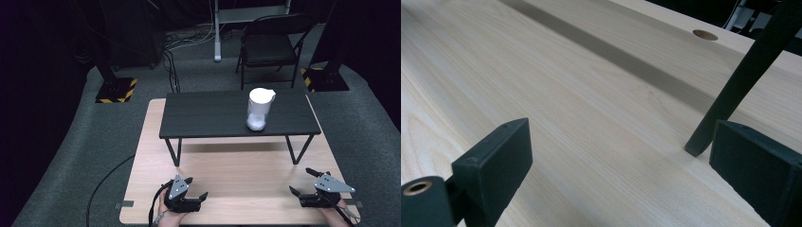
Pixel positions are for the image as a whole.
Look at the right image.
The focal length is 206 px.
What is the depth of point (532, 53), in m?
0.276
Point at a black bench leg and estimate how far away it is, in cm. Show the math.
Position in the image: (742, 80)
Opposite edges: (735, 70), (755, 83)
Size in pixels = √((755 − 735)² + (83 − 70)²) = 24 px
True size ≈ 1.3 cm
Distance = focal length × true size / size in pixels = 206 × 1.3 / 24 = 11.2 cm
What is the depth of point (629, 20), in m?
0.423
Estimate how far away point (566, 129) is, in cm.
18.8
